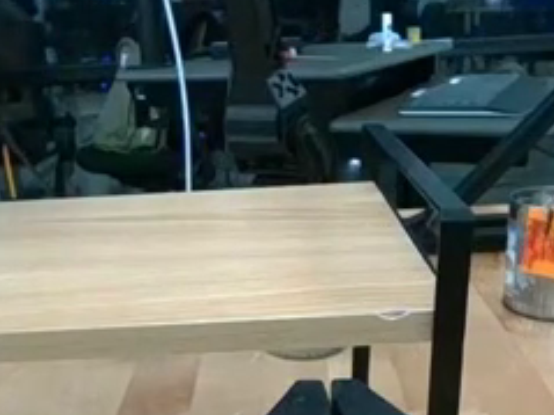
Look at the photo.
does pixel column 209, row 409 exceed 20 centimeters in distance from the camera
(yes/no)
yes
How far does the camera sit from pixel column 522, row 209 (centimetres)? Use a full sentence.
From the lens, pixel column 522, row 209 is about 59.7 centimeters away.
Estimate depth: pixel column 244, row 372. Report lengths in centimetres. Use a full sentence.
Seen from the camera, pixel column 244, row 372 lies at a depth of 52.6 centimeters.
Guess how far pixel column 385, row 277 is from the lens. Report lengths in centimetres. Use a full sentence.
Seen from the camera, pixel column 385, row 277 lies at a depth of 28.5 centimeters.
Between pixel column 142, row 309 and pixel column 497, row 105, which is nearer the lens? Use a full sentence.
Looking at pixel column 497, row 105 and pixel column 142, row 309, the camera sits closer to pixel column 142, row 309.
